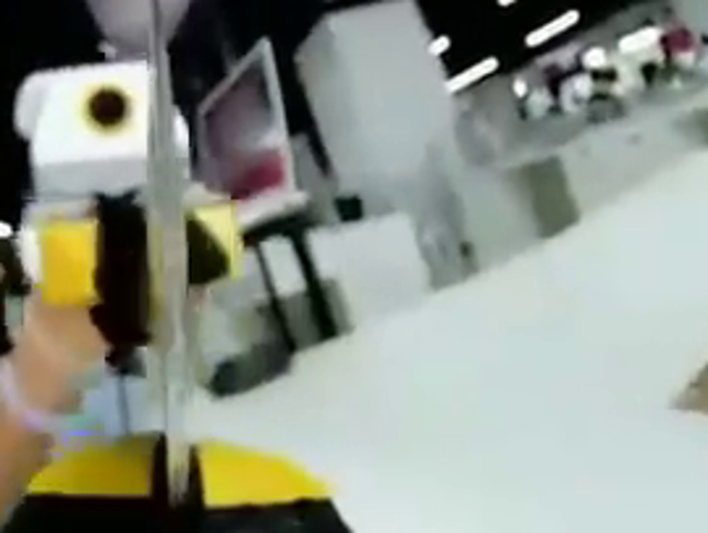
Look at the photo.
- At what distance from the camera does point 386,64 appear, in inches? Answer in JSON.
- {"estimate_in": 187.4}
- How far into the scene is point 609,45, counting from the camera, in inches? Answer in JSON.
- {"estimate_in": 182.0}
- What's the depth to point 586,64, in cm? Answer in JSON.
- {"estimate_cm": 474.5}
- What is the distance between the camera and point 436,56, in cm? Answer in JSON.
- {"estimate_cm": 495.3}
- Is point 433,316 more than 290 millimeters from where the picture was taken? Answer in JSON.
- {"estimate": true}
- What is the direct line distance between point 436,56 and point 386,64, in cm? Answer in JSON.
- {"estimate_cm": 55.2}
